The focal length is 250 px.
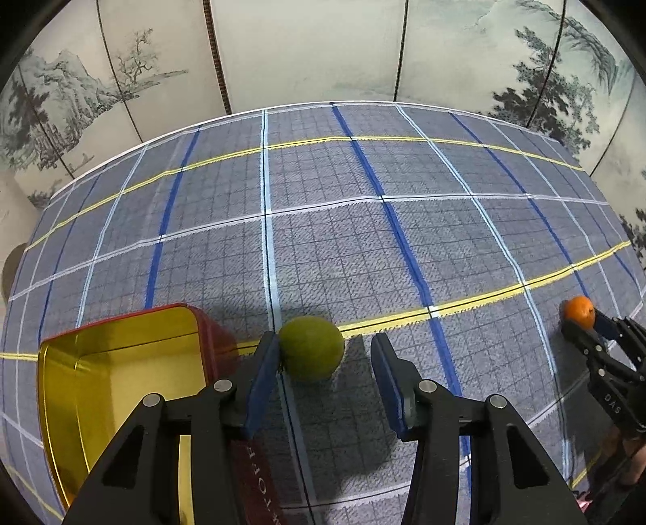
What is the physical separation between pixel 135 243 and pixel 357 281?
0.211 meters

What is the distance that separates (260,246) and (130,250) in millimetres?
140

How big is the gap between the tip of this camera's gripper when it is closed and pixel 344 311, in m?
0.033

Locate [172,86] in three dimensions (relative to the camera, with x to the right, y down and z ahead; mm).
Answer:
(-459, -567, 486)

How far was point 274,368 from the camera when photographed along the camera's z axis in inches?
4.16

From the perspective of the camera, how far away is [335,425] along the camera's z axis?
0.405ft

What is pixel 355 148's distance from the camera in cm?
24.9

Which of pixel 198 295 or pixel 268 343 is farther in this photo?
pixel 198 295

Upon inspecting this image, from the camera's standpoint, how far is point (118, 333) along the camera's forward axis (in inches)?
4.61

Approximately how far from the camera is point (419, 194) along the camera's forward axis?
0.702ft

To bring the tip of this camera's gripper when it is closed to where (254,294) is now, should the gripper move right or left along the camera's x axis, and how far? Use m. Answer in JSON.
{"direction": "left", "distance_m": 0.047}

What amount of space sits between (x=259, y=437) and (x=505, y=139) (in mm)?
519

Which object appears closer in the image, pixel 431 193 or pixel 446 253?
pixel 446 253

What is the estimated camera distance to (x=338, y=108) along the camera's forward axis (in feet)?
1.011

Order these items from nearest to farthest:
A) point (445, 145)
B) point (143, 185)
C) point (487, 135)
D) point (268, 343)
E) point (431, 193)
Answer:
1. point (268, 343)
2. point (431, 193)
3. point (143, 185)
4. point (445, 145)
5. point (487, 135)

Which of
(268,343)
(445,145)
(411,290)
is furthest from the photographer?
(445,145)

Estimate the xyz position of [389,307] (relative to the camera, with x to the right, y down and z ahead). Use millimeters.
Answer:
(43, 22, 159)

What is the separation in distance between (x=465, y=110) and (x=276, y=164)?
0.717 metres

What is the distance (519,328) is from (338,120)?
31.3 centimetres

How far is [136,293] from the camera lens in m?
0.165

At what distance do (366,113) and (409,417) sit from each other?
0.366 meters

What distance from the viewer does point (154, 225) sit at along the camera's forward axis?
20.1 cm

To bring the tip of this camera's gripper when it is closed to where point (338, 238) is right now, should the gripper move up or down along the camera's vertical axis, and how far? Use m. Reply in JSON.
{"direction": "up", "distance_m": 0.061}

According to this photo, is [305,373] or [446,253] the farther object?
[446,253]

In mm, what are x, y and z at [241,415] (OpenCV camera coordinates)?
(-26, 46, 67)

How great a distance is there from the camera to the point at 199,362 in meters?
0.140

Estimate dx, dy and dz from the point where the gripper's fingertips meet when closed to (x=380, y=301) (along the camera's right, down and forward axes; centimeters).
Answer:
(3.8, -1.6, 3.0)
